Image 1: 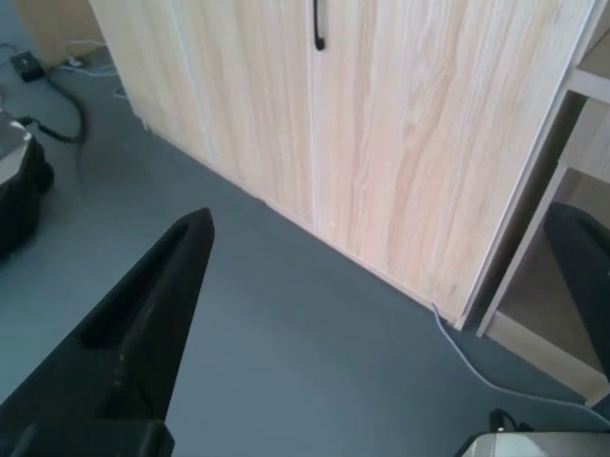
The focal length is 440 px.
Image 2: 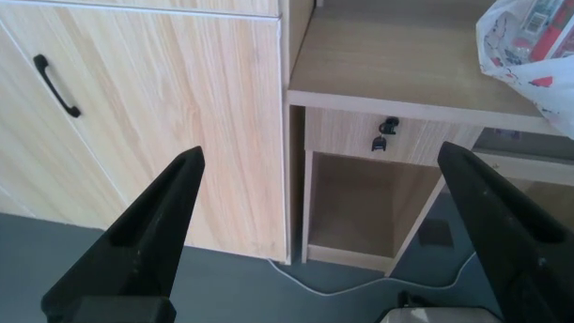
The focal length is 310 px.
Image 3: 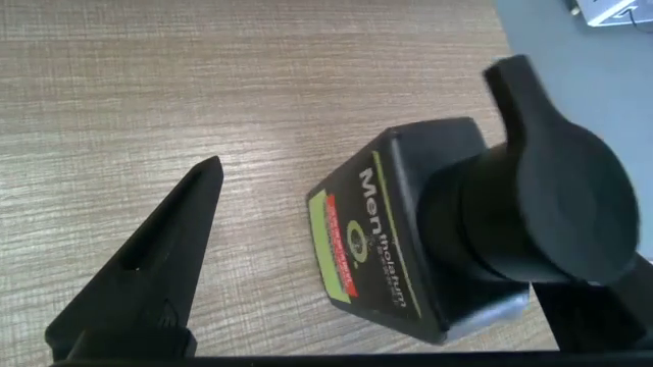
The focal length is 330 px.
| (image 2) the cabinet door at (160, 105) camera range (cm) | 54.8 |
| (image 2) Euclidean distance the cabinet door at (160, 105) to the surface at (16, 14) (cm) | 22.7 |
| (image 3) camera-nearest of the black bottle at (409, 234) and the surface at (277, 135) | black bottle at (409, 234) |
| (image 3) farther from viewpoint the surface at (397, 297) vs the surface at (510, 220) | surface at (397, 297) |
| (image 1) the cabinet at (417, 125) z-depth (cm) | 73.8 |
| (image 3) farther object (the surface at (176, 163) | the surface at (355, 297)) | surface at (176, 163) |
